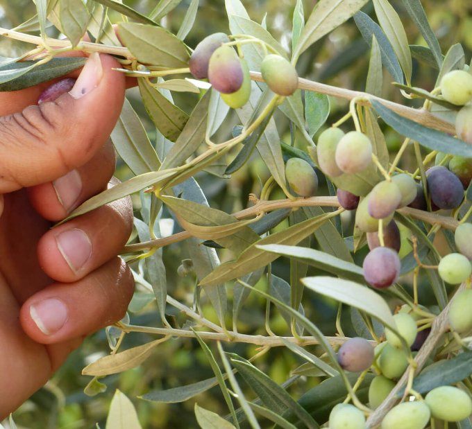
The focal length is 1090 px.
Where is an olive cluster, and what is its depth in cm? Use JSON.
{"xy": [237, 70], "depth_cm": 35.7}
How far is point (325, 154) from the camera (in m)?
0.360
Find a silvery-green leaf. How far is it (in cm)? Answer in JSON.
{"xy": [134, 142], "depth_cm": 48.8}
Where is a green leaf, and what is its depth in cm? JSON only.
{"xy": [262, 256], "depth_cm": 41.5}
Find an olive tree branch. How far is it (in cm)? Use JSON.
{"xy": [291, 205], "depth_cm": 44.3}
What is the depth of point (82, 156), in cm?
45.1
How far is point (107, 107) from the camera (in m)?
0.431
